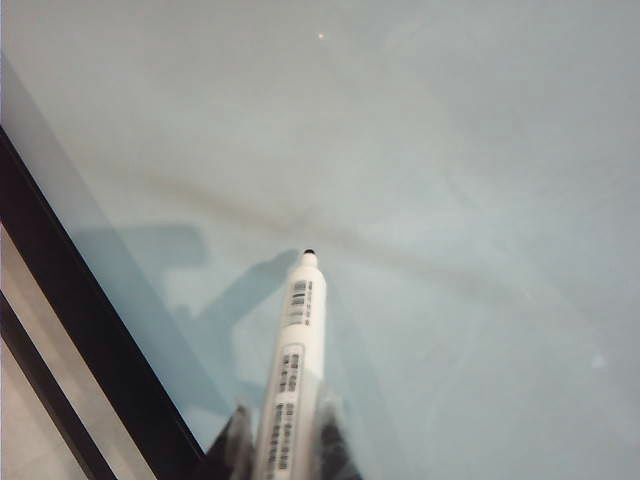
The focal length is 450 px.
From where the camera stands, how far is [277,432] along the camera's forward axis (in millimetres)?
97

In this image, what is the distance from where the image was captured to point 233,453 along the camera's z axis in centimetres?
8.1

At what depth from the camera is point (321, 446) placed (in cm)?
8.4

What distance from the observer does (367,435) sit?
0.752 ft

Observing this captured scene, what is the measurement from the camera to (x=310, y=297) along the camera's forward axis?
141mm
